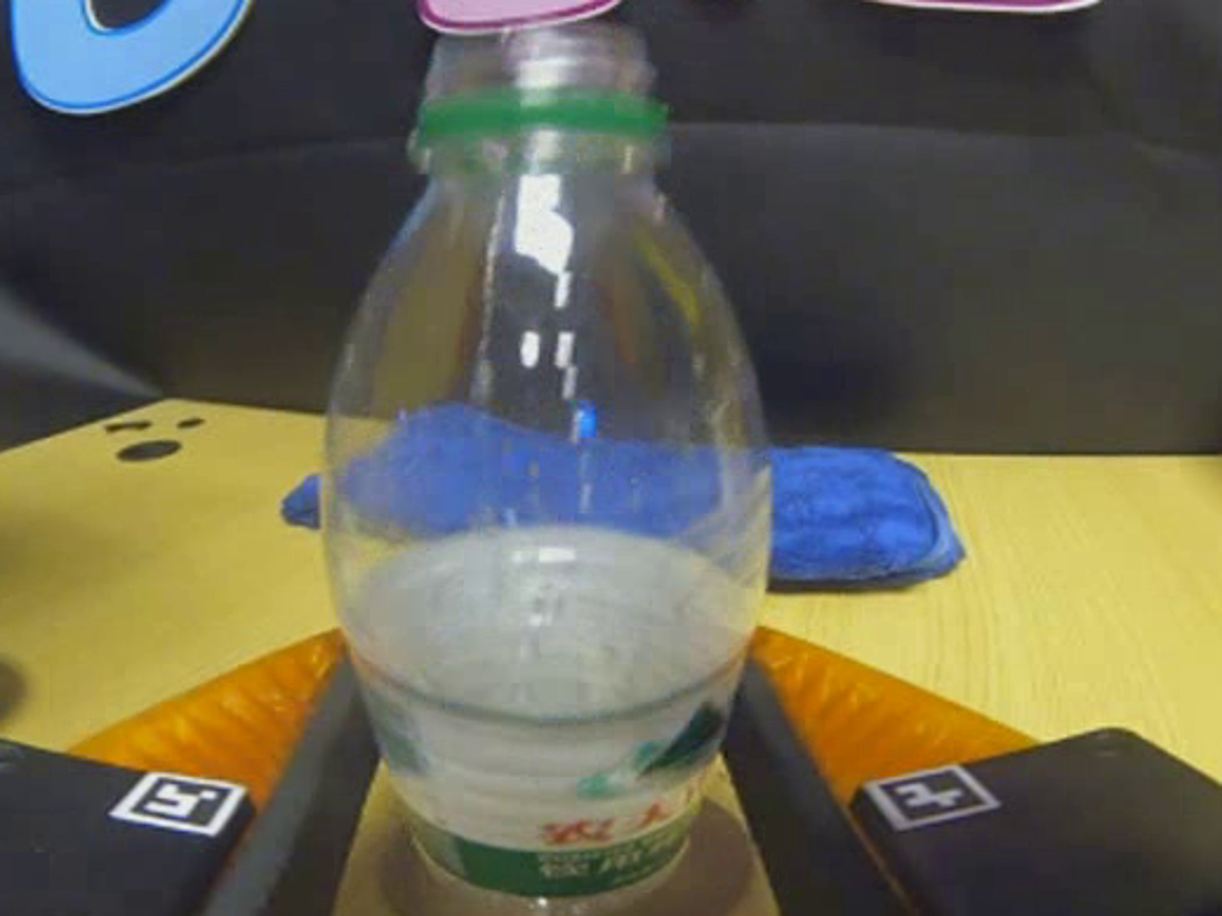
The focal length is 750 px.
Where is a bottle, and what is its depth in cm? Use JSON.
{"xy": [545, 481], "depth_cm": 8.7}
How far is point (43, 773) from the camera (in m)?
0.07
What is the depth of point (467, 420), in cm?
8.7
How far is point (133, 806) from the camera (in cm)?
6.8
